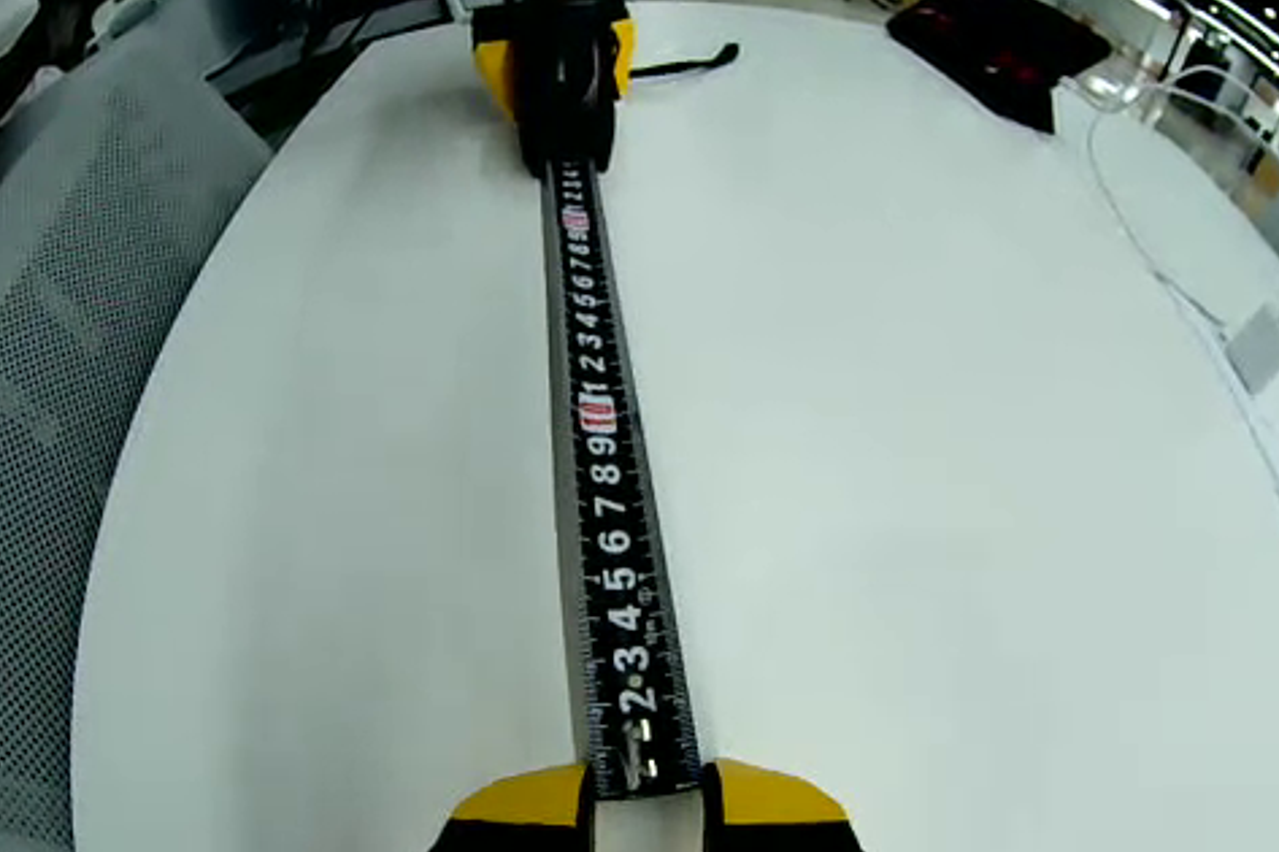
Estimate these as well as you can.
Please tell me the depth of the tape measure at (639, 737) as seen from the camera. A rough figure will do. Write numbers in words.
One hundred sixteen millimetres

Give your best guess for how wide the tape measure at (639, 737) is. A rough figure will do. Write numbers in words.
Twenty-five millimetres

